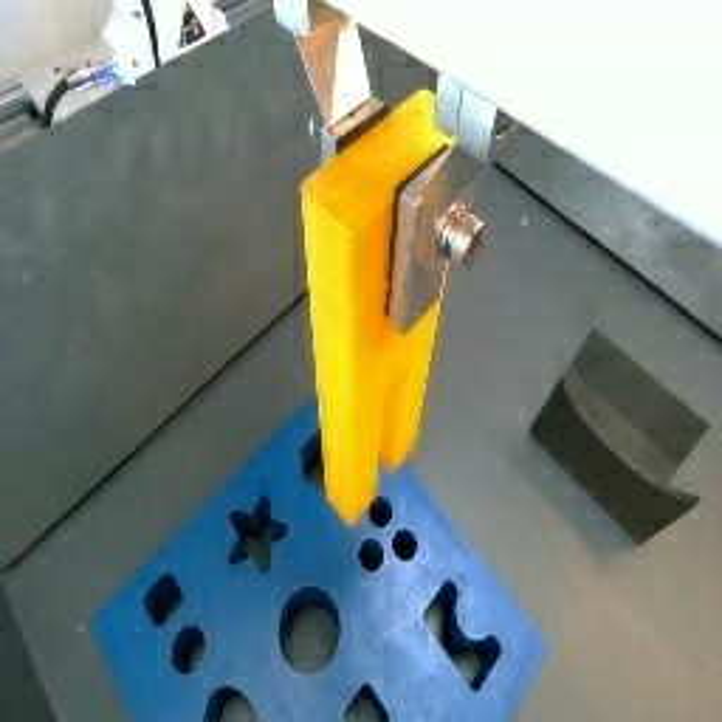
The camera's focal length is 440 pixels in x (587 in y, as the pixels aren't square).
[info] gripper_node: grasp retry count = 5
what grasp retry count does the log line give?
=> 5 retries
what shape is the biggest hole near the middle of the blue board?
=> it's a round hole.
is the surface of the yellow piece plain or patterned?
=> plain, no pattern
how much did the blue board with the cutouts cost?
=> can't tell from the photo
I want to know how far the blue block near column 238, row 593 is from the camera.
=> The distance between the camera and the blue block near column 238, row 593 comes out to 0.313 meters.
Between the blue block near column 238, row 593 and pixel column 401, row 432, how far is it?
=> Pixel column 401, row 432 and the blue block near column 238, row 593 sit about 0.171 meters from each other.
